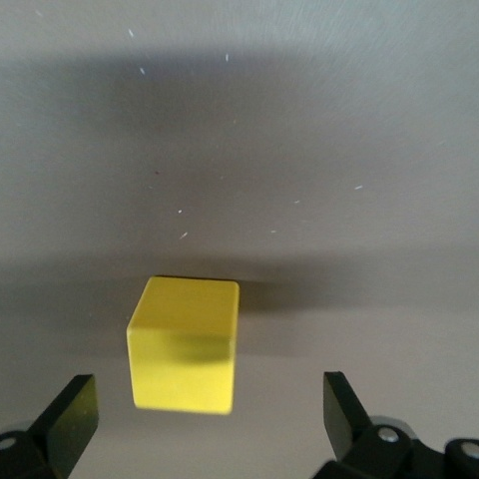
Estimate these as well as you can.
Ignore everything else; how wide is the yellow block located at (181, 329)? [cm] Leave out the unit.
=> 5
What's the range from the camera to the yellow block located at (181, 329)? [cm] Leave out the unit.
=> 18
